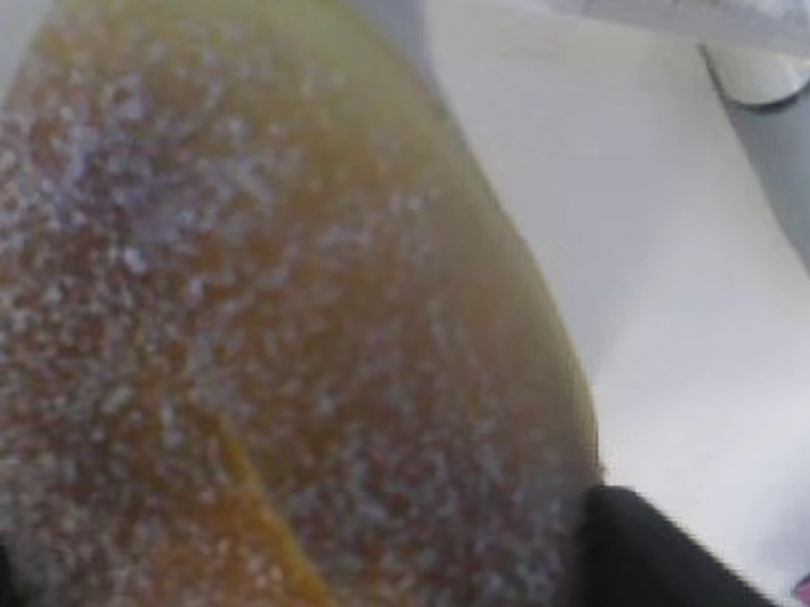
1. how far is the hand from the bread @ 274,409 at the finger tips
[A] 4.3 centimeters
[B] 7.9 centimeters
[A]
